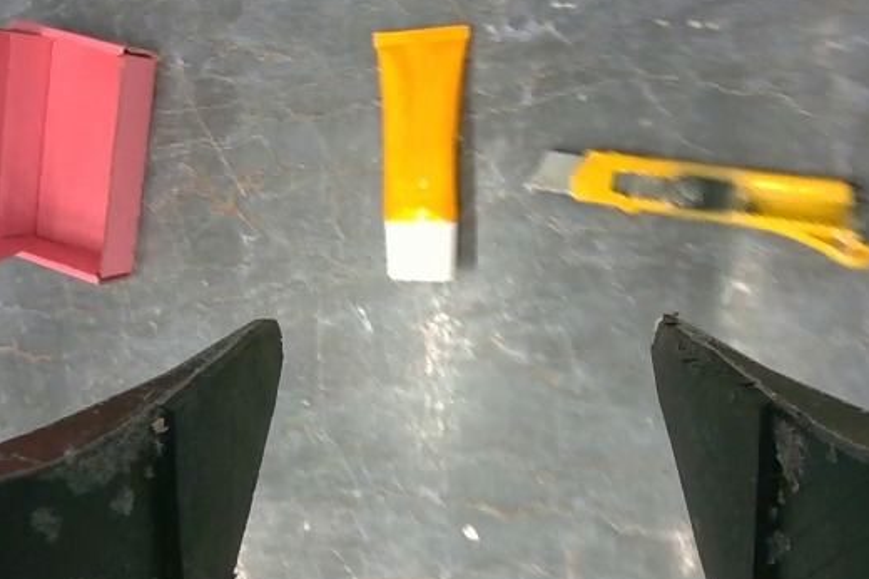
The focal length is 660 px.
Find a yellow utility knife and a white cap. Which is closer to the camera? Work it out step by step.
Yellow utility knife: at (712, 194), depth ≈ 27.2 cm
White cap: at (421, 253), depth ≈ 30.3 cm
Comparison: 27.2 < 30.3
Closer to the camera: yellow utility knife
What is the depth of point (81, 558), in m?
0.073
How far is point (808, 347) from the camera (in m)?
0.279
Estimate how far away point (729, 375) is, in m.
0.107
